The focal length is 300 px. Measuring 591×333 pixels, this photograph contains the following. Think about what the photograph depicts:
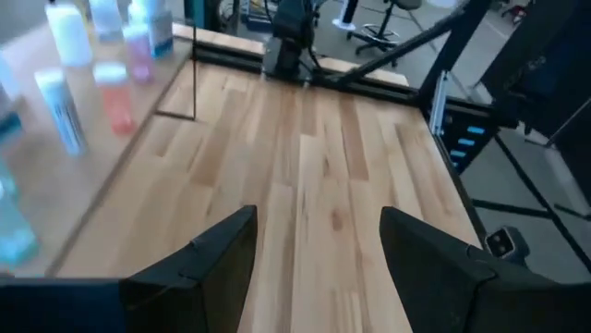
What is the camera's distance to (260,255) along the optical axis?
39.7 cm

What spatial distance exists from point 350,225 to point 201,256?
41.6cm

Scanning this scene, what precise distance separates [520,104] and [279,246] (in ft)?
2.405

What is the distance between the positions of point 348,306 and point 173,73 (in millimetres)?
375

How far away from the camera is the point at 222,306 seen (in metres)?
0.069

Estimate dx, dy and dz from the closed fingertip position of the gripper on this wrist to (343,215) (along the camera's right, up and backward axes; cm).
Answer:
(6.2, -5.4, -36.6)

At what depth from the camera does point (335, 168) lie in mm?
548

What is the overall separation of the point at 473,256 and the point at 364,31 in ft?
11.508

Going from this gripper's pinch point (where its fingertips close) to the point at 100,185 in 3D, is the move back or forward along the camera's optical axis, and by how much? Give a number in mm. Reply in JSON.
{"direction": "forward", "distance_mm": 140}

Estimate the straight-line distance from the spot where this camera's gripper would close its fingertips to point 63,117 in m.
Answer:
0.246

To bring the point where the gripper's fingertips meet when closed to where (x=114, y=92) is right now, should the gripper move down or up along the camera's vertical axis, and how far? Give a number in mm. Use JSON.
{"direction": "up", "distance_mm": 88}

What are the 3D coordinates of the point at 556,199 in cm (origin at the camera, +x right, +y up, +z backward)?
(174.9, -20.4, -199.6)

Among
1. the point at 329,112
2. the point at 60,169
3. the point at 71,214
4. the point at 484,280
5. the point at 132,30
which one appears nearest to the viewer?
the point at 484,280

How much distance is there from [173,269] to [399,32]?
148.15 inches

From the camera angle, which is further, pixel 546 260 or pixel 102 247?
pixel 546 260

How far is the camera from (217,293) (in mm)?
66

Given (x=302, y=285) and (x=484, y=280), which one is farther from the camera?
(x=302, y=285)

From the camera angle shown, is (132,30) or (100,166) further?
(132,30)

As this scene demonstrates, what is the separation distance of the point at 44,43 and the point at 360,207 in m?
0.494

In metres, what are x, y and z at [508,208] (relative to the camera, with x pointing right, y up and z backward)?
(1.300, -0.243, -1.825)

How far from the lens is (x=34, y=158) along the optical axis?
253mm

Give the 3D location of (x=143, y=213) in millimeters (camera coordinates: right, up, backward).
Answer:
(-208, -60, -403)

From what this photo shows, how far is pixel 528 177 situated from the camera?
2115mm

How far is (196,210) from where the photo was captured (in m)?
0.424

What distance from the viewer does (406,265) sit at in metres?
0.086

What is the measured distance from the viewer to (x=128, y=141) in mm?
291

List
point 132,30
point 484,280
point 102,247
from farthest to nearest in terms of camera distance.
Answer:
point 102,247, point 132,30, point 484,280
